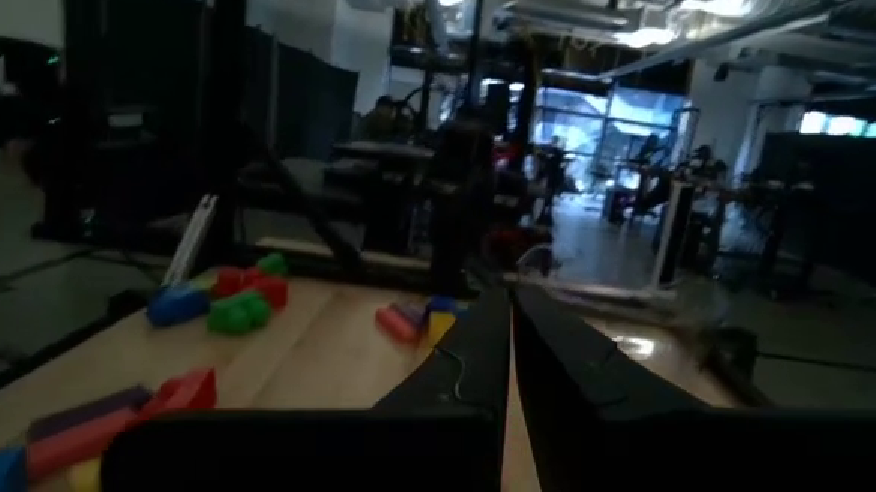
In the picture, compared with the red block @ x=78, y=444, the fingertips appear higher.
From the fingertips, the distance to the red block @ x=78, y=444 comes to 0.39 m.
